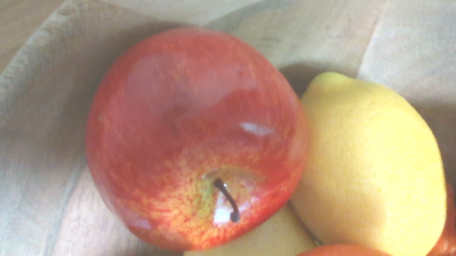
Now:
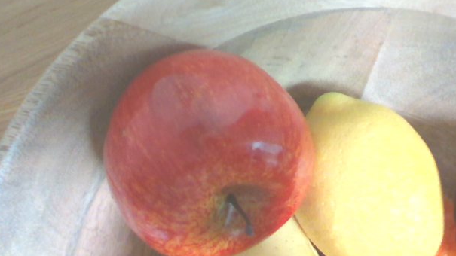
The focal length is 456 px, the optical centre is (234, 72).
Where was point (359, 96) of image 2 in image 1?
[355, 77]
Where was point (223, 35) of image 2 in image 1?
[208, 14]
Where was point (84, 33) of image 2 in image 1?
[56, 12]
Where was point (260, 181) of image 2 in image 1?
[245, 167]
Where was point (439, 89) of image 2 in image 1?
[437, 71]
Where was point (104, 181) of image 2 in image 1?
[85, 169]
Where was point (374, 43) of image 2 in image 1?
[368, 22]
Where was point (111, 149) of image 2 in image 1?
[87, 135]
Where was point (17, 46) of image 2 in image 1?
[0, 31]
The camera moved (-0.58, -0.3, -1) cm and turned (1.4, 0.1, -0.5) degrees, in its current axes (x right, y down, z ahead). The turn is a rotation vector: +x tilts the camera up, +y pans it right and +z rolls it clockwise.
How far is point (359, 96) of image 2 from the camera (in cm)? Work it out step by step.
In image 1: (355, 77)
Lens distortion: small
Corrected for the turn = (355, 77) rotated by (-1.4, -0.1, 0.5) degrees = (354, 89)
Shift in y = 89 − 96 = -7 px, too small to triangulate
Depth ≈ 22.1 cm
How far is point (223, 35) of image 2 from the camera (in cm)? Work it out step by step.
In image 1: (208, 14)
Lens distortion: small
Corrected for the turn = (208, 14) rotated by (-1.4, -0.1, 0.5) degrees = (208, 25)
Shift in x = 208 − 223 = -15 px
Pixels from centre = 208 − 234 = -26 px
Depth = (focal length × move right − pixels from centre × move ahead) ÷ shift = (456 × (-0.58) − (-26) × (-1)) ÷ (-15) = (-264.48 − 26) ÷ (-15) = -290.48 ÷ (-15) = 19.4 cm
